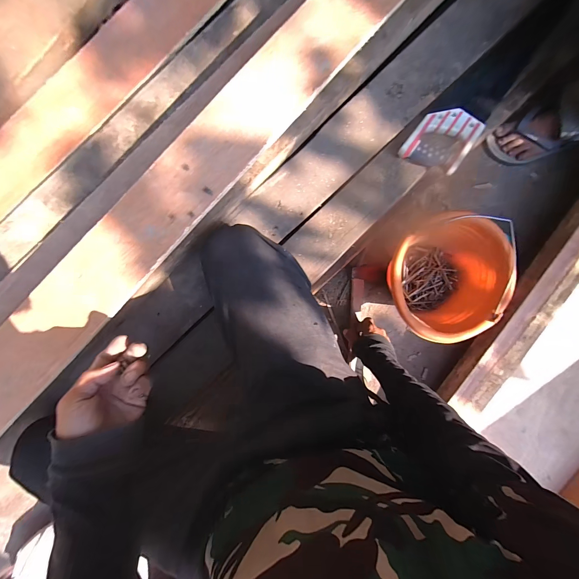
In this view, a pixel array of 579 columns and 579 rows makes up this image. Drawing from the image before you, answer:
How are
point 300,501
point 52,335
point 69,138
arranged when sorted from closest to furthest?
point 300,501
point 52,335
point 69,138

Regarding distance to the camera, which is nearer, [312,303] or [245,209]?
[312,303]

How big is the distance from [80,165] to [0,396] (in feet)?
1.231

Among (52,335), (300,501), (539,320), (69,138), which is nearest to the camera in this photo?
(300,501)

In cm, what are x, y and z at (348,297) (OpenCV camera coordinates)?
(14.8, 2.0, 71.8)

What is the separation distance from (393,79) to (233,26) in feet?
0.999

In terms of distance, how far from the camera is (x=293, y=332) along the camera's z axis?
0.407 meters

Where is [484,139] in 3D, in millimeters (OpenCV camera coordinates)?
(471, -362, 693)

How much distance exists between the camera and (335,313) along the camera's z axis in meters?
0.721

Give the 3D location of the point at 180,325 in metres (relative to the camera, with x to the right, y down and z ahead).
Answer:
(-0.209, 0.068, 0.548)

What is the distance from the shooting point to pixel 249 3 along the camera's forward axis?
1.632 ft

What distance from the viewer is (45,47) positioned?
0.467m

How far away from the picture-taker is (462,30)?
0.548 metres

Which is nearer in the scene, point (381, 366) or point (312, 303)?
point (312, 303)

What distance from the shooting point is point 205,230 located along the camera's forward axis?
48.3cm

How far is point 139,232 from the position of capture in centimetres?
40.5

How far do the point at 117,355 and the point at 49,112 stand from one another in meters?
0.465

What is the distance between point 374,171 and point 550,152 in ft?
1.507

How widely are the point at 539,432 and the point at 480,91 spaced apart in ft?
2.583

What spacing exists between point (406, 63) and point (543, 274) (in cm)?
51.4

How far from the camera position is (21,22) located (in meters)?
0.443

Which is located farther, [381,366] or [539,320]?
[539,320]

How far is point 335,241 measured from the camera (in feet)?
1.983
